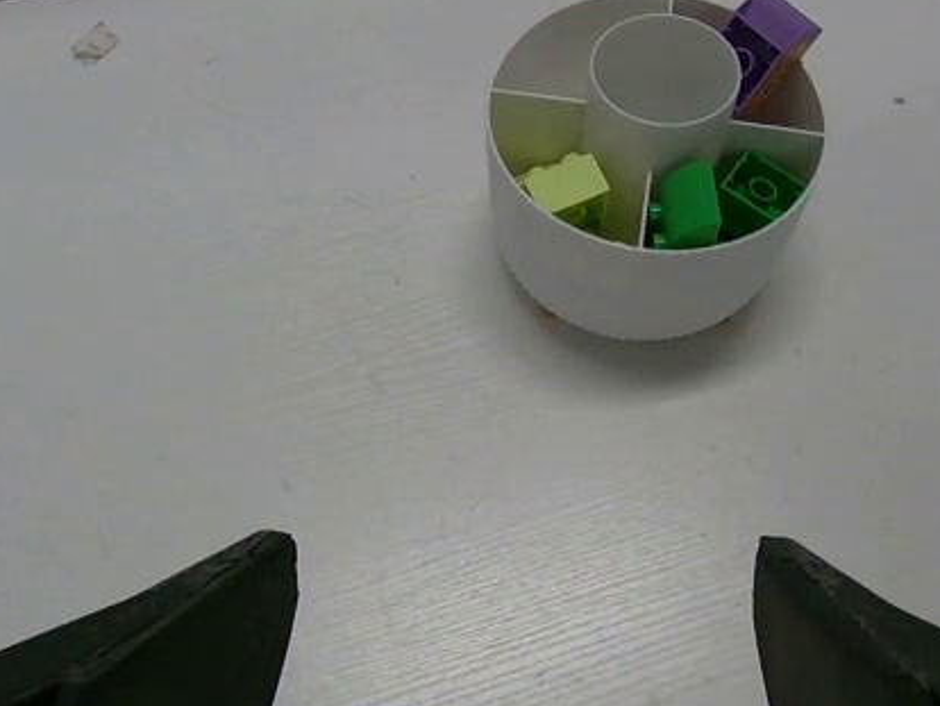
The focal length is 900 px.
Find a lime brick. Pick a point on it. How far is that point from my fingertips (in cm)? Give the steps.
Where the fingertips would meet: at (520, 551), depth ≈ 14.9 cm
Lime brick: at (566, 185), depth ≈ 37.1 cm
Forward = object depth - fingertip depth = 37.1 - 14.9 = 22.2 cm
Right of the fingertips ≈ 1.1 cm
Down from the fingertips ≈ -12.8 cm
Distance = √(forward² + right² + down²) = √(22.2² + 1.1² + (-12.8)²) = 25.6 cm
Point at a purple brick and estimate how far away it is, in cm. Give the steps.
Position in the image: (773, 39)
Edge pixels: (724, 28), (785, 78)
Size in the image = √((785 - 724)² + (78 - 28)²) = 79 px
Real size ≈ 3.6 cm
Depth = focal length · real size / size in the image = 900 · 3.6 / 79 = 41.0 cm
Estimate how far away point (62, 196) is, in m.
0.471
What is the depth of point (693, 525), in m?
0.410
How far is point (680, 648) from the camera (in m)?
0.387
